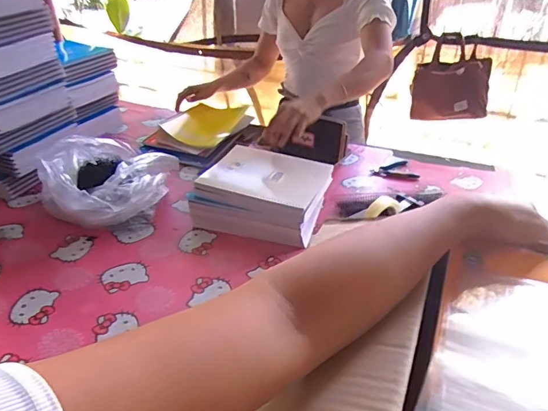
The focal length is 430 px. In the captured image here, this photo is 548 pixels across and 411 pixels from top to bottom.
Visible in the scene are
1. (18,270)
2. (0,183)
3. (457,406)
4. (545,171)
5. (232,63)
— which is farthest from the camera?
(232,63)

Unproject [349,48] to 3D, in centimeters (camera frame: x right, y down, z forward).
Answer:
(22.6, -47.0, 128.8)

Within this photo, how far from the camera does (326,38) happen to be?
124.5 centimetres

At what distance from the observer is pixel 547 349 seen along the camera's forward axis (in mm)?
329

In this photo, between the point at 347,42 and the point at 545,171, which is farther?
the point at 545,171

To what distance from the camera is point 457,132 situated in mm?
1761

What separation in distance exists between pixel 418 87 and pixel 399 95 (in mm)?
86

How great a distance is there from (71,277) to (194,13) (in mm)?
1560

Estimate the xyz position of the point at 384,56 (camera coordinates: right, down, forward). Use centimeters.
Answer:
(27.5, -37.1, 107.4)

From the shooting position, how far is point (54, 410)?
186mm

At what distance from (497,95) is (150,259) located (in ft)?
4.638

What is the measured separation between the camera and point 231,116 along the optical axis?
1.326 meters

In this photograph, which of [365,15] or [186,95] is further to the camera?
[186,95]

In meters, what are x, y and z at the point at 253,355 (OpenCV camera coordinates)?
(-0.012, 0.086, 0.250)

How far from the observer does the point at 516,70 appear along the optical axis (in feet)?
5.148

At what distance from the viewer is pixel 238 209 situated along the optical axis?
916 millimetres

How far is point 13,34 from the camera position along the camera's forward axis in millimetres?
909

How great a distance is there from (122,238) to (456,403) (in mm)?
750

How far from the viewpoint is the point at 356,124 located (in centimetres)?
145.2

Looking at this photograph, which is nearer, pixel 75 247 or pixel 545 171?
pixel 75 247

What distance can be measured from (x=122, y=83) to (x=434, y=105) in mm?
1556

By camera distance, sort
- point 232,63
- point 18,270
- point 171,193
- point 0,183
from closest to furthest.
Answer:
point 18,270
point 0,183
point 171,193
point 232,63

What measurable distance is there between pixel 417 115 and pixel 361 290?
1507 mm
